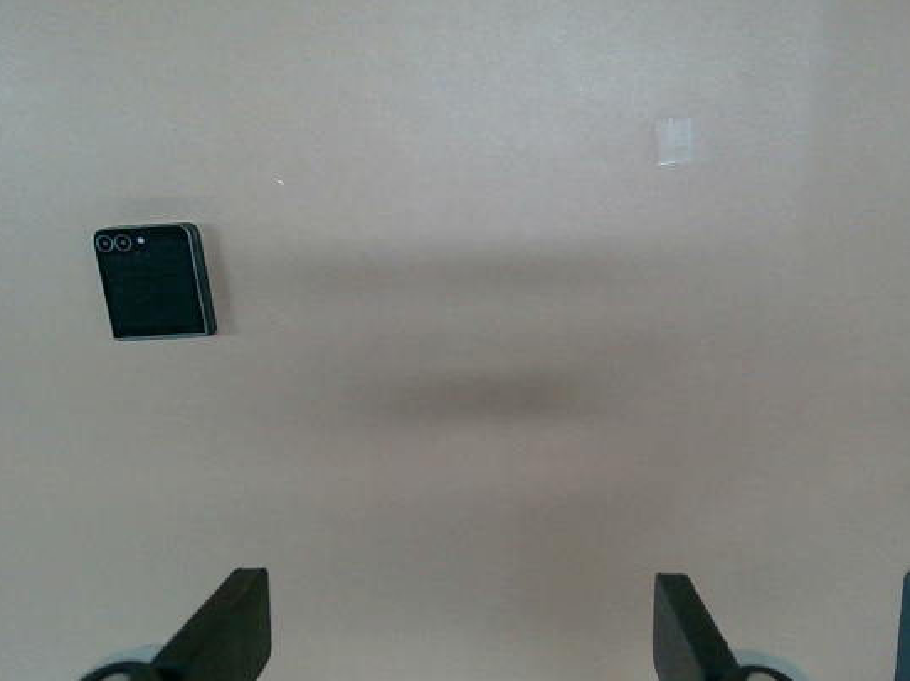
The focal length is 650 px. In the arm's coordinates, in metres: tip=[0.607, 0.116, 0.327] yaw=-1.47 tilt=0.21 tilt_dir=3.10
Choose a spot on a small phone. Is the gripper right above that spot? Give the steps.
Small phone: at (153, 273)
Where the gripper would land: (502, 294)
Gap right in the picture ≈ -0.251 m
Gap up in the picture ≈ 0.023 m
Picture right, in the arm's axes = (cos(yaw), sin(yaw)) = (cos(-1.47), sin(-1.47)) = (0.101, -0.995)
Picture up, in the arm's axes = (-sin(yaw), cos(yaw)) = (0.995, 0.101)
Move = gap right × picture right + gap up × picture up = -0.251 × (0.101, -0.995) + 0.023 × (0.995, 0.101) = (-0.002, 0.252) m
Goal = tip + move = (0.607, 0.116) + (-0.002, 0.252) = (0.605, 0.368) m
Distance to move = √((-0.002)² + 0.252²) = 0.252 m
Lined up (within 0.02 m)? 0.252 ≥ 0.02, so no
